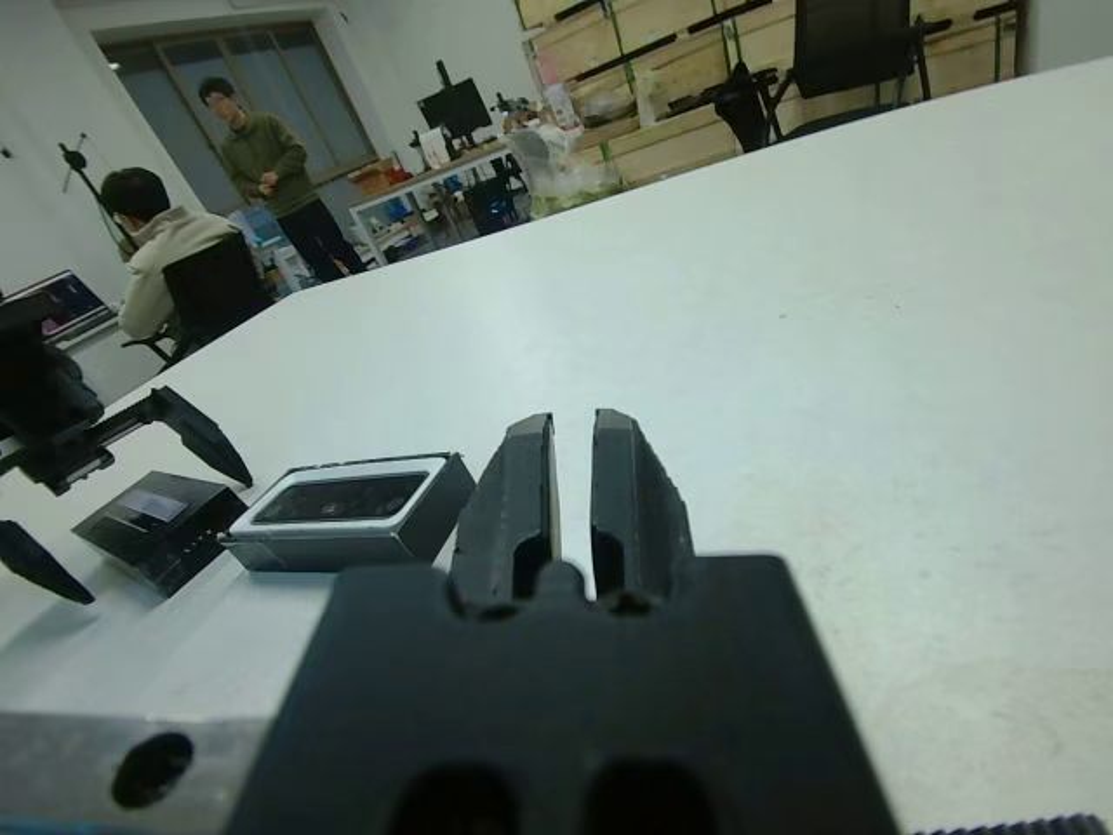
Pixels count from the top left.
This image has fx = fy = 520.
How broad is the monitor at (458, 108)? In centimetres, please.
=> About 39.2 cm.
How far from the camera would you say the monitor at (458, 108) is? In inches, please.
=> About 131.5 in.
